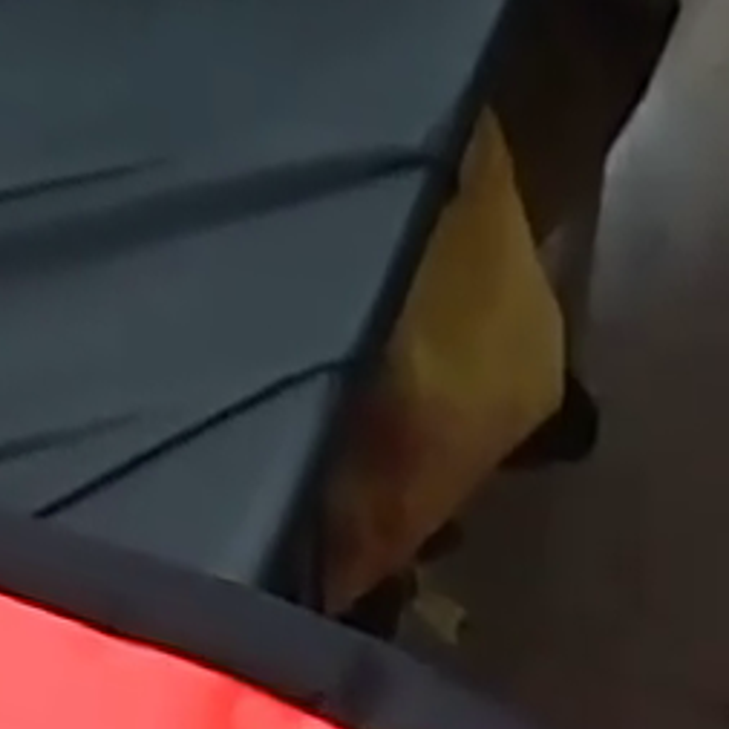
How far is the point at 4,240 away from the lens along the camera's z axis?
487mm

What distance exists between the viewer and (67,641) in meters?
0.370

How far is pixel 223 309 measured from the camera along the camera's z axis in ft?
1.549

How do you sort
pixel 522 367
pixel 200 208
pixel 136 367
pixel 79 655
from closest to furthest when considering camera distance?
1. pixel 79 655
2. pixel 136 367
3. pixel 200 208
4. pixel 522 367

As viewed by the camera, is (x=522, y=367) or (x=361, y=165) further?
(x=522, y=367)

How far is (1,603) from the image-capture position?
37.1cm

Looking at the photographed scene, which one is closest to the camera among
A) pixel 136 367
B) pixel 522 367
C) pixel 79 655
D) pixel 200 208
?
pixel 79 655

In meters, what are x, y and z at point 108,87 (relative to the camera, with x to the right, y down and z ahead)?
(-0.078, -0.084, 0.569)

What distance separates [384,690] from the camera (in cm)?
37.6

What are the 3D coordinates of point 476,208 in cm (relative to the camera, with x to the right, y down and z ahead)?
(4.7, -6.6, 81.0)

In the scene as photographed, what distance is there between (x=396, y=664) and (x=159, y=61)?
253 millimetres

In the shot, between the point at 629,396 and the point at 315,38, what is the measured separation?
3.268 ft

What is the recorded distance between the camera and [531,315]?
2.920 ft

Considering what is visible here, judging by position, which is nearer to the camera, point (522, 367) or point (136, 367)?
point (136, 367)

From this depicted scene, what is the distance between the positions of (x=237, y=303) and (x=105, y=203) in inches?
2.20

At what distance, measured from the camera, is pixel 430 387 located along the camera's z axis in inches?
31.90

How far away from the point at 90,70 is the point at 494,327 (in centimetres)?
35.2

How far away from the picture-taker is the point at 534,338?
35.48 inches

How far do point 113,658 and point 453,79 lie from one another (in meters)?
0.249

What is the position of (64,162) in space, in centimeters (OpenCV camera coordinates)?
(-8.9, -6.0, 55.4)

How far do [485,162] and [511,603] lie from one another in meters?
0.542

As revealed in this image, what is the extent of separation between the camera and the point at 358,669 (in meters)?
0.377

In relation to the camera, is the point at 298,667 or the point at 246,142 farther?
the point at 246,142
